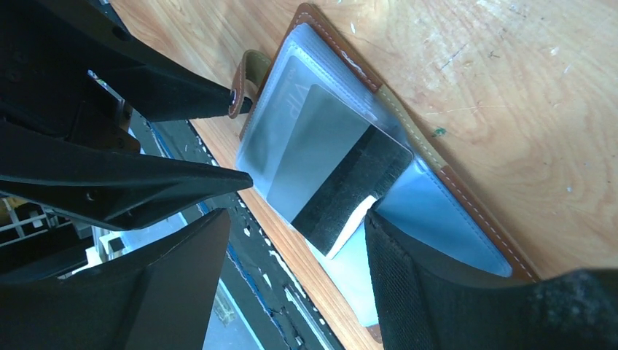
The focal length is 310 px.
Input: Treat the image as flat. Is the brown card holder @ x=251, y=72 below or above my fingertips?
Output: above
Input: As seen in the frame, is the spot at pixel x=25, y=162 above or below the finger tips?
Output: above
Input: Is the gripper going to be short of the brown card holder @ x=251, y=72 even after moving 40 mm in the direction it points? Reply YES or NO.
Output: YES
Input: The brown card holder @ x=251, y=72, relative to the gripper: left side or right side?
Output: left
